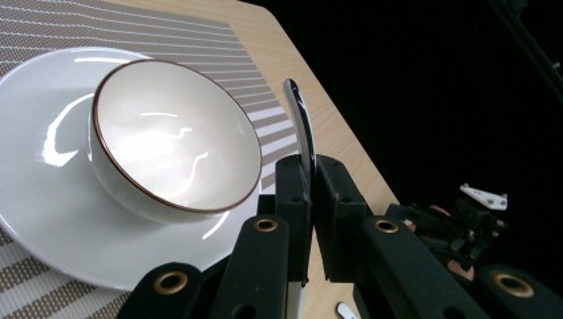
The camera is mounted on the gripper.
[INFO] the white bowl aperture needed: 11 cm.
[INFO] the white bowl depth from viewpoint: 23 cm.
